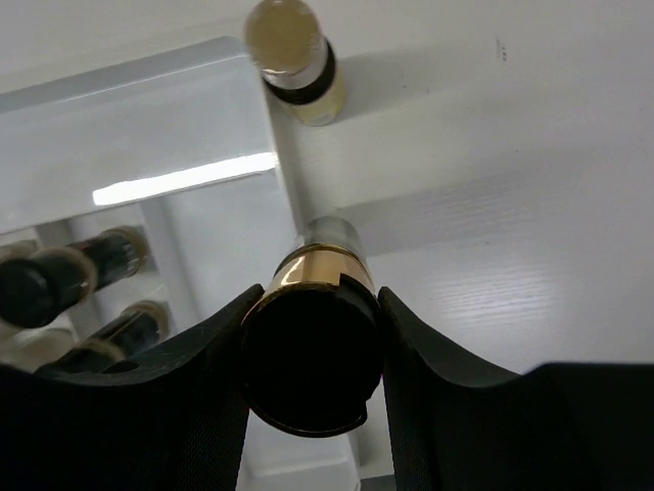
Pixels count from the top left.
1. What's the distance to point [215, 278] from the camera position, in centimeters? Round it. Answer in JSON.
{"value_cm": 32}
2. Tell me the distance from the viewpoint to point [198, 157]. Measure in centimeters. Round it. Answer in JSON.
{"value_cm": 30}
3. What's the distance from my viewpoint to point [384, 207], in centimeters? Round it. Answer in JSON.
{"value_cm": 31}
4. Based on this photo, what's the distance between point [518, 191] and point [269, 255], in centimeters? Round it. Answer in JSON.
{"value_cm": 20}
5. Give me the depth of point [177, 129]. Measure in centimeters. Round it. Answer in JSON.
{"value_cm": 30}
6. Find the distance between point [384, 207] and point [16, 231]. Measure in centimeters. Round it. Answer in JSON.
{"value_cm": 29}
